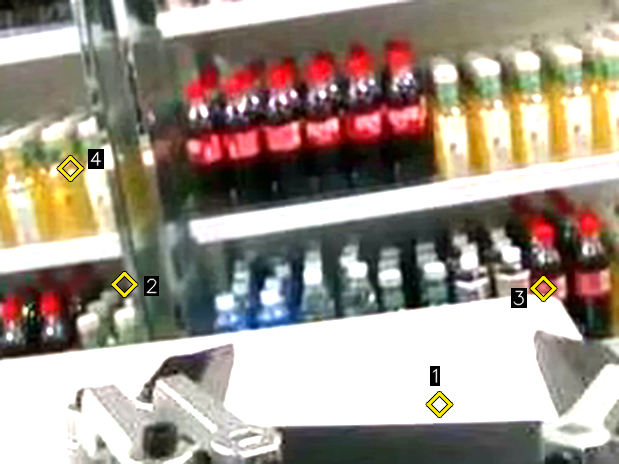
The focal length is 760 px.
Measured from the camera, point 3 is 1.32 m away.
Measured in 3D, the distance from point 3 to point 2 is 0.84 m.
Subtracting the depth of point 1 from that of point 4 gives 0.92 m.
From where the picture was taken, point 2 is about 1.59 m away.
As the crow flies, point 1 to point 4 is 1.07 m.
